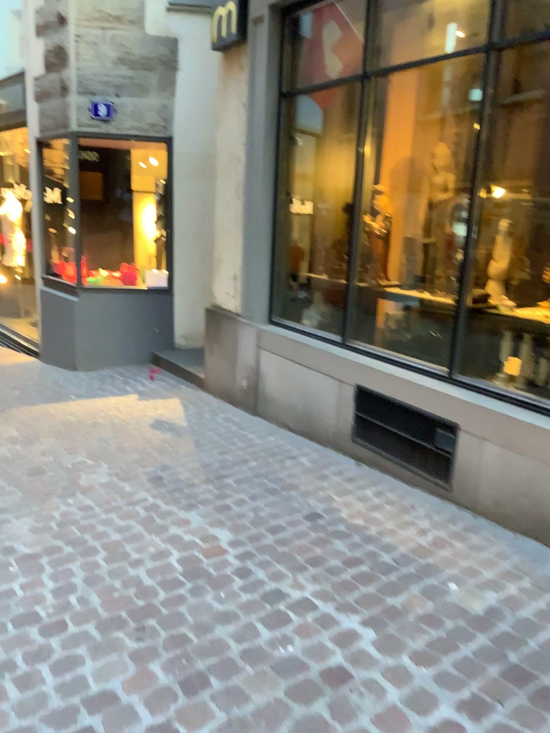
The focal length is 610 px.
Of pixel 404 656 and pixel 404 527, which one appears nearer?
pixel 404 656

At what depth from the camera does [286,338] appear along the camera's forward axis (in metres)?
4.03

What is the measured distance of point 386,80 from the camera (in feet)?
13.3

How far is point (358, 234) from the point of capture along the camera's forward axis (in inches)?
161

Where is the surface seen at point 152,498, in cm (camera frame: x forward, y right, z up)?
(302, -60, -69)

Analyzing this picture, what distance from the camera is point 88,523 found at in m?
2.75

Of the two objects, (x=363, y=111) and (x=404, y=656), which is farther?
(x=363, y=111)

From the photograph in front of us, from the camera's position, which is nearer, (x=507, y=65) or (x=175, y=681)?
(x=175, y=681)

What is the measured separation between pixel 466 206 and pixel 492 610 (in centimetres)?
182

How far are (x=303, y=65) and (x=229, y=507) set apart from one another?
2.81 meters

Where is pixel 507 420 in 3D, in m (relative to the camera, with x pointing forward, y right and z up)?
(2.60, 0.99, -0.27)

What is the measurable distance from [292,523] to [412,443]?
2.59 feet

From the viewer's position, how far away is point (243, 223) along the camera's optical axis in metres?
4.32

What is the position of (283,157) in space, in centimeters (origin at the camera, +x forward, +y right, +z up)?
(405, 6, 133)

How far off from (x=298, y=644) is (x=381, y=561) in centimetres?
61

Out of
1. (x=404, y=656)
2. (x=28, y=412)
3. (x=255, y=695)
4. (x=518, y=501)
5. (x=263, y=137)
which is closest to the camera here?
(x=255, y=695)

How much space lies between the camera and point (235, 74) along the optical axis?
4398 mm

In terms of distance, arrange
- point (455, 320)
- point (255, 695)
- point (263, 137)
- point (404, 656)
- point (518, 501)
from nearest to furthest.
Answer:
point (255, 695) → point (404, 656) → point (518, 501) → point (455, 320) → point (263, 137)

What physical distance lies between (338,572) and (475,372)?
1.27 m

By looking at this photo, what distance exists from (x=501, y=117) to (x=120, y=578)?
383cm

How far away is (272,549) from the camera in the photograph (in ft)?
8.18

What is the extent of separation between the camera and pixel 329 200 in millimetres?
4195

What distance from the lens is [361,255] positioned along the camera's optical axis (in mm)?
4047
